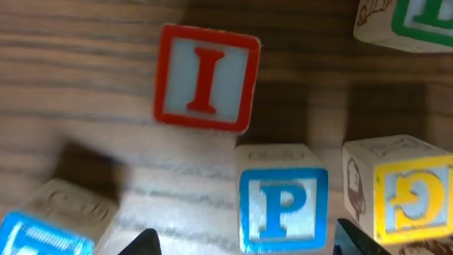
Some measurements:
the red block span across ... 2.9 cm
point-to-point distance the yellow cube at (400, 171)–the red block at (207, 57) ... 7.3 cm
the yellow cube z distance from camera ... 11.1 cm
